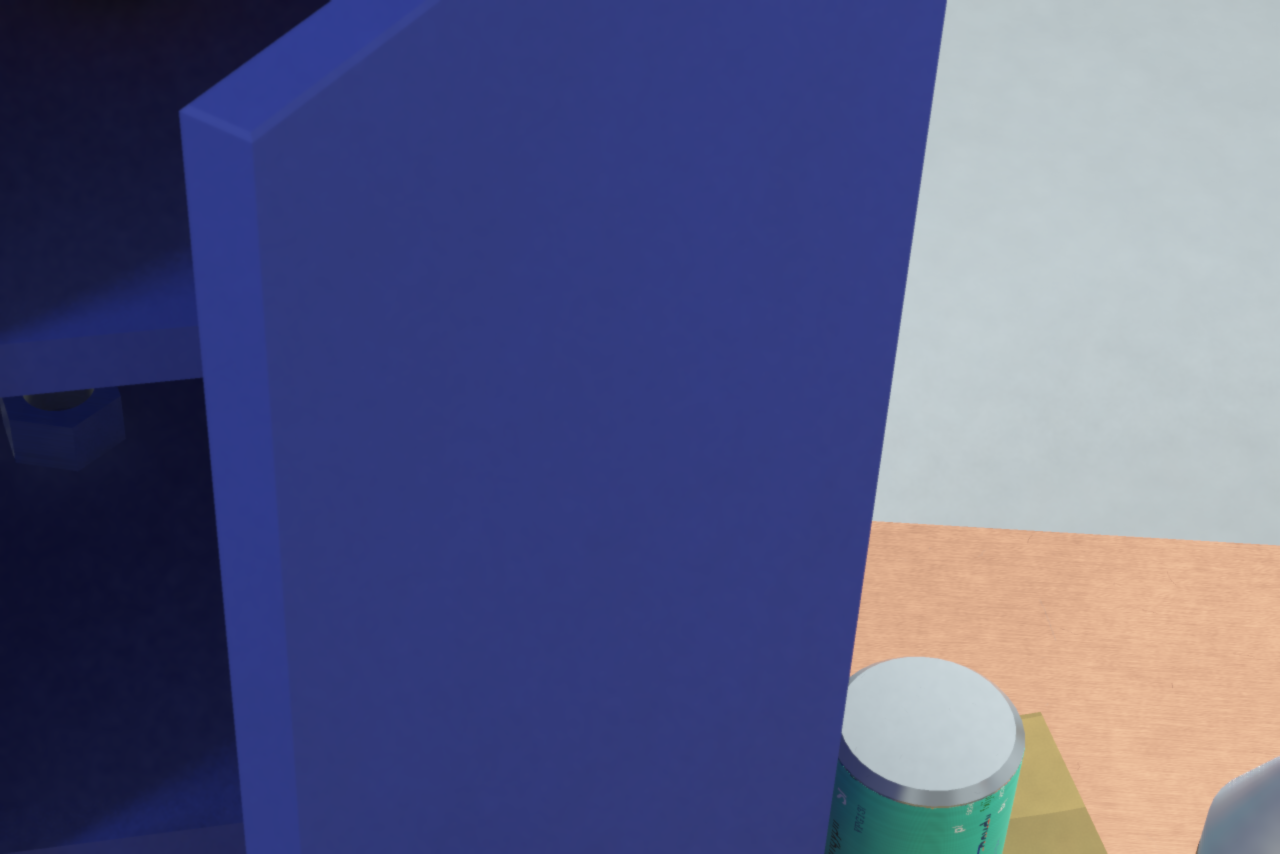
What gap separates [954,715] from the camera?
3.190 feet

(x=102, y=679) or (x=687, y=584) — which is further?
(x=102, y=679)

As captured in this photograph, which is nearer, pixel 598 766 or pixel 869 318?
pixel 598 766

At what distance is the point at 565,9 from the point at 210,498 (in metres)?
0.466

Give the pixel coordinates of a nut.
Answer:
[63,428]

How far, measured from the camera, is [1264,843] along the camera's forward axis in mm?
897

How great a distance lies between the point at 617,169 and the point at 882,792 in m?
0.490

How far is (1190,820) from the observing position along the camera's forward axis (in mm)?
1083

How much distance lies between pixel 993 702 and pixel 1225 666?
0.212m

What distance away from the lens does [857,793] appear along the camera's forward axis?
95.7 cm

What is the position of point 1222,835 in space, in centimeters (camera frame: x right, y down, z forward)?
(20.4, 14.3, 91.1)

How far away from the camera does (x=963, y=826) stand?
0.955 m

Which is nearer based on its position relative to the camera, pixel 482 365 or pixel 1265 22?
pixel 482 365

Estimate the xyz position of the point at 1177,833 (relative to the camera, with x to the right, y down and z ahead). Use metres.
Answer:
(0.222, 0.168, 1.078)

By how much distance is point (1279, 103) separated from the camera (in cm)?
270.6

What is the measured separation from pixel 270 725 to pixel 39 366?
207mm

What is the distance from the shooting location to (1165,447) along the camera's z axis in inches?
90.59

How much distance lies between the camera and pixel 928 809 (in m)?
0.946
